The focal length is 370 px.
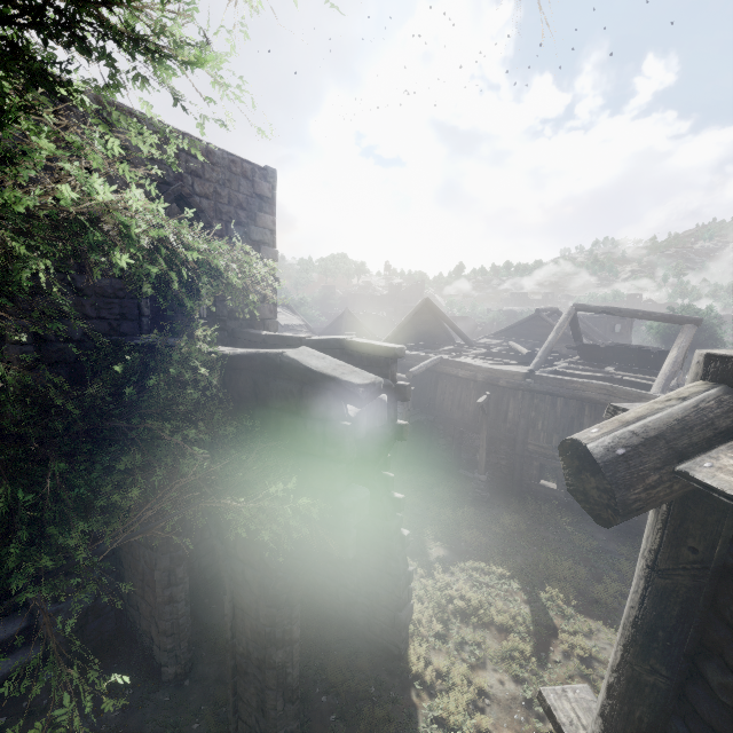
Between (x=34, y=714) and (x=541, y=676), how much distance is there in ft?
32.6

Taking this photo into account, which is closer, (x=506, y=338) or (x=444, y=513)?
(x=444, y=513)

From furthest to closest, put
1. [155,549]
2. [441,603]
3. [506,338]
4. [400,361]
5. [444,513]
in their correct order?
[506,338] > [400,361] > [444,513] > [441,603] > [155,549]

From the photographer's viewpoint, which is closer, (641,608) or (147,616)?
(641,608)

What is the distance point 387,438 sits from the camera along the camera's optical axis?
766 cm

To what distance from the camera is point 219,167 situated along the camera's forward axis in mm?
9023

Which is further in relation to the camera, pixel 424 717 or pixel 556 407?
pixel 556 407

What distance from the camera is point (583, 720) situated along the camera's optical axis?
3.29m

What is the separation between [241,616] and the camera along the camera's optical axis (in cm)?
567

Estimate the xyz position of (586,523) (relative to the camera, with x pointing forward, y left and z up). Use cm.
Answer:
(1446, -870, -621)

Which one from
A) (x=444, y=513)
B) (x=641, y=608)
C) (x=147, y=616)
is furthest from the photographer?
(x=444, y=513)

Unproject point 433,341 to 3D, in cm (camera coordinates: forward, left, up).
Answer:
(2689, -492, 181)

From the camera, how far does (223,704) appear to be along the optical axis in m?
6.83

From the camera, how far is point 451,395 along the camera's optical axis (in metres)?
18.7

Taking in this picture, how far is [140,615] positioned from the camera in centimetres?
752

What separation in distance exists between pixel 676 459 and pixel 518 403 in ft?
50.6

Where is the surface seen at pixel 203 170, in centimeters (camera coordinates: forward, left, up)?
(868, 387, 465)

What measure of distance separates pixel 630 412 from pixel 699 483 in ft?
1.78

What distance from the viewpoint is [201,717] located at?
661cm

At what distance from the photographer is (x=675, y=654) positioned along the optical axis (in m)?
2.33

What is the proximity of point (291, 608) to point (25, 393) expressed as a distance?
4453 millimetres

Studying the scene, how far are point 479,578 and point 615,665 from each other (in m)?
9.69

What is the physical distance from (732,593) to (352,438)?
3.16 m
